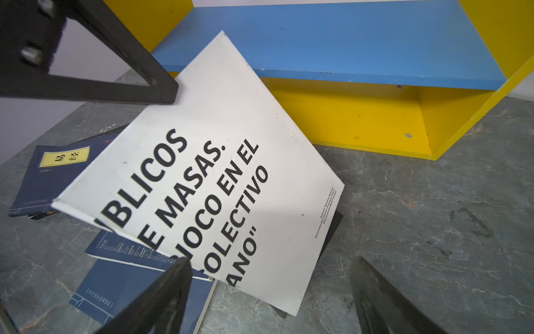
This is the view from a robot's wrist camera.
Q1. Explaining to a person looking back at the camera: is the navy book near (x=115, y=282) on their right or left relative to the white book near (x=212, y=182)?
A1. right

Q2. A robot must accept the correct claim about distance to the camera. Which does it accept: the white book near (x=212, y=182) is nearer or the navy book near (x=115, y=282) is nearer?
A2. the white book is nearer

Q3. The arm sets a ruler down so it separates the navy book near (x=115, y=282) from the white book near (x=212, y=182). Which side of the ruler is the white book near (x=212, y=182) on in the image, left or right?
A3. right

Q4. Using the usual image convention with the origin at the top-left corner, which has a greater row index: the navy book near (x=115, y=282) or the white book near (x=212, y=182)?
A4. the navy book

Q5. In the OpenGL convention, where the camera looks down the negative z axis, which object has a z value nearer to zero, the navy book near (x=115, y=282) or the white book near (x=212, y=182)?
A5. the white book

Q6. Seen through the front of a slide of this image, which side holds the blue shelf board near (x=412, y=43), right or left?
A6. right

